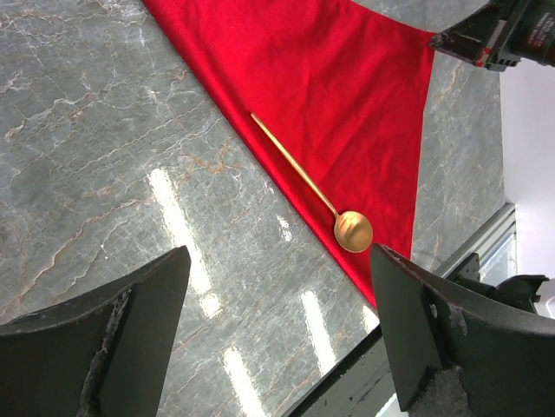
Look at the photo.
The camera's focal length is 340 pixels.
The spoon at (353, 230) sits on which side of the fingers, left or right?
Should be right.
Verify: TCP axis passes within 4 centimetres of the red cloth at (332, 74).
no
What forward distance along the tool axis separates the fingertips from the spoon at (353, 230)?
The spoon at (353, 230): 16.0 centimetres.
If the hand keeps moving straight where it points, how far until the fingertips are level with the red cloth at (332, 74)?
About 27.6 centimetres along the axis.
